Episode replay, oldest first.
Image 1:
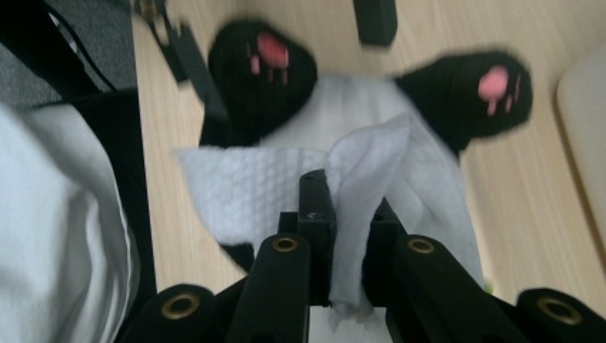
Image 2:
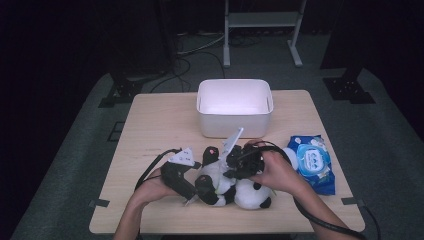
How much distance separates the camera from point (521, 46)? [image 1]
Point (521, 46) lies at roughly 26.7 centimetres from the camera.
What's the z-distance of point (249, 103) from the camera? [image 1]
The image puts point (249, 103) at a depth of 13.2 centimetres.
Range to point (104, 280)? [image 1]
In camera coordinates, point (104, 280) has a depth of 27.0 centimetres.
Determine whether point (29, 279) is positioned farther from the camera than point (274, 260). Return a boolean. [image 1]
true
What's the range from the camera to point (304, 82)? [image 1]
From where the picture was taken, point (304, 82) is about 13.0 centimetres away.
